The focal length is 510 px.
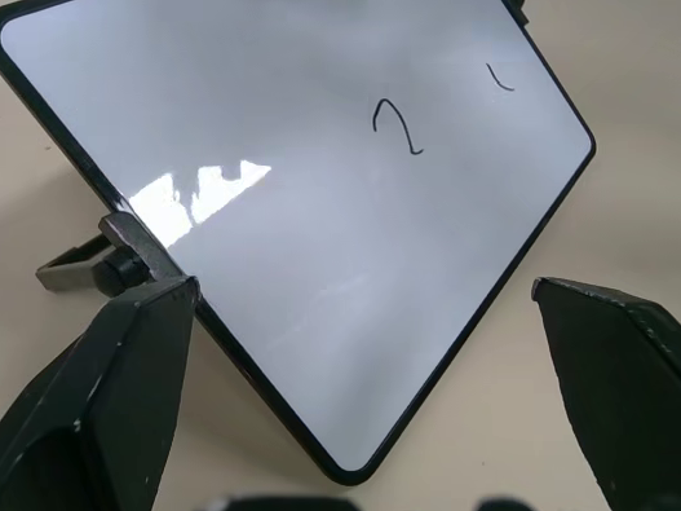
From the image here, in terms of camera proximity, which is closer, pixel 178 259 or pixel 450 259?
pixel 178 259

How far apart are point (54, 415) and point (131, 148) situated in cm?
10.9

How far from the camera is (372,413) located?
0.172 m

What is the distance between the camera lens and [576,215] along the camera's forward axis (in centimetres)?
25.8

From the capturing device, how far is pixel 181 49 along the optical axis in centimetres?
16.5

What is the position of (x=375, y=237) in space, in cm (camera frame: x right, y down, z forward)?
(1.3, -0.7, 19.2)

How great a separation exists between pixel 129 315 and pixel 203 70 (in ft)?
0.389

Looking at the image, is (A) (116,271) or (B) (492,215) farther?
(B) (492,215)

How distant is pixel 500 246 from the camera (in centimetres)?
22.6

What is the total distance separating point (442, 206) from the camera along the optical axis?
214 mm

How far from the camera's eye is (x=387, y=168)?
0.203 meters

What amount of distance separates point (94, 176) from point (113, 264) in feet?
0.089

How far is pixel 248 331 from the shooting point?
15.7 centimetres

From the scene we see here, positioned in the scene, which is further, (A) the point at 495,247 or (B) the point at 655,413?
(A) the point at 495,247

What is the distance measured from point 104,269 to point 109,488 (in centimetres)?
8.5

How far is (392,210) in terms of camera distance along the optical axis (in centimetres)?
19.9

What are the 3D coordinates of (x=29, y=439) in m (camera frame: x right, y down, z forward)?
(-0.035, 0.021, 0.056)

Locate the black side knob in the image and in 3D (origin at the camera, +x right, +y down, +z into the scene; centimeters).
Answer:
(107, 272), at (-6.3, 0.5, 13.5)
